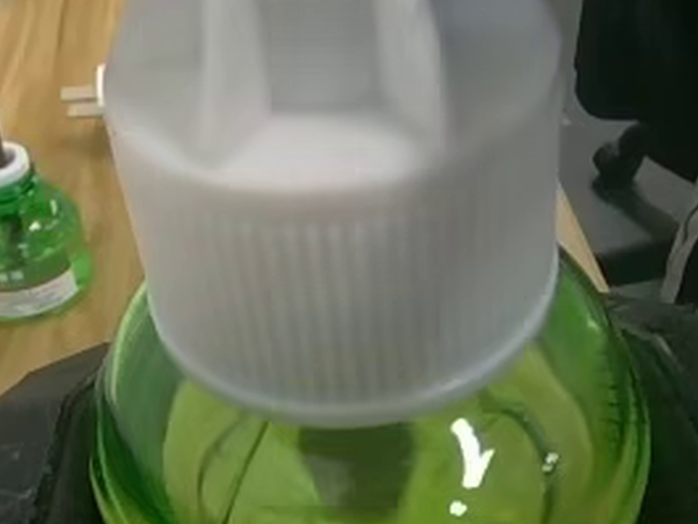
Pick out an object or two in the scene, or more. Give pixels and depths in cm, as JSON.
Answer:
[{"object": "white cap", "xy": [325, 59], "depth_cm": 5.9}]

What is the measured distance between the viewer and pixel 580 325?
76mm

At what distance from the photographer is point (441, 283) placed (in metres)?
0.06

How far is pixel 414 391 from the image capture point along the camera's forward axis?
0.214 feet

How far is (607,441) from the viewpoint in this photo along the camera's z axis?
2.91 inches

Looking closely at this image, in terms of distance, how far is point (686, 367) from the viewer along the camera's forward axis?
0.08 m

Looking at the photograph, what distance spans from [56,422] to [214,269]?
23mm

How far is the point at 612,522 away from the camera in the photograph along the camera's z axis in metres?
0.07

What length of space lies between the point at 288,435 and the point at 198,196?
0.02 metres

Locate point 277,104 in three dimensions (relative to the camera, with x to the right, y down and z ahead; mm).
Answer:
(-4, -9, 59)

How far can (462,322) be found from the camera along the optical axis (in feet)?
0.21

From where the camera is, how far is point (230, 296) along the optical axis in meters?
0.06

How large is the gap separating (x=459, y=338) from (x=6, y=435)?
0.115 ft

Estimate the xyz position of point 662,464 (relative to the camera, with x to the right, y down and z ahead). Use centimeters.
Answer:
(2.3, 1.5, 7.6)

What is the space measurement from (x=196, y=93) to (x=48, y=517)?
0.03m
